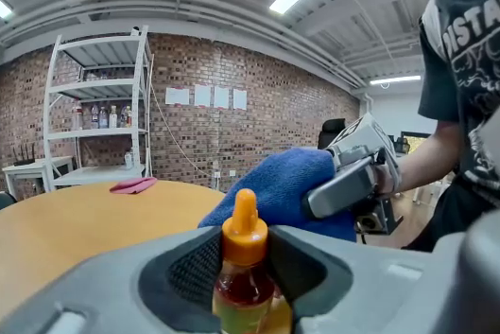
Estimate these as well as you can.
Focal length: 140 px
Give your best guess for how wide the smooth orange cap at [245, 232] is.
A: 6 millimetres
B: 10 millimetres
C: 31 millimetres
D: 18 millimetres
C
please estimate depth for the smooth orange cap at [245, 232]
A: 86 millimetres
B: 240 millimetres
C: 121 millimetres
D: 171 millimetres
A
distance camera the blue cloth at [279, 182]
A: 114 millimetres
B: 241 millimetres
A
